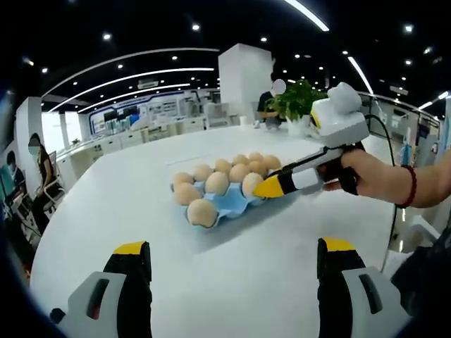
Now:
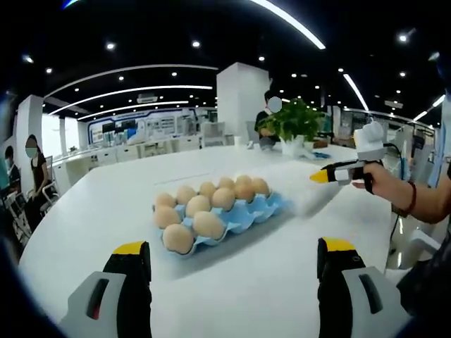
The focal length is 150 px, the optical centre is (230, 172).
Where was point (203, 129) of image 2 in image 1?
[206, 110]
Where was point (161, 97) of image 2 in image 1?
[162, 81]
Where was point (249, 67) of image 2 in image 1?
[251, 48]
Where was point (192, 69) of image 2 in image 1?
[192, 52]
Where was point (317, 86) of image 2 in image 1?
[321, 68]
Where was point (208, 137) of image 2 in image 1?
[213, 118]
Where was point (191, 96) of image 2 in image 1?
[192, 78]
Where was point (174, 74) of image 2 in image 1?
[174, 58]
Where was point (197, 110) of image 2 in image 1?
[199, 91]
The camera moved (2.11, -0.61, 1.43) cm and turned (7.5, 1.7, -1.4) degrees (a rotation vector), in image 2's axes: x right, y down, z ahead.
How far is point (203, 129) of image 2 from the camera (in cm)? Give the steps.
Same point in image 1: (206, 110)
Lens distortion: too large to triangulate
Depth by eye ≈ 293.4 cm
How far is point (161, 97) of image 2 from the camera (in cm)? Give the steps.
Same point in image 1: (162, 81)
Lens distortion: too large to triangulate
Depth by eye ≈ 530.4 cm
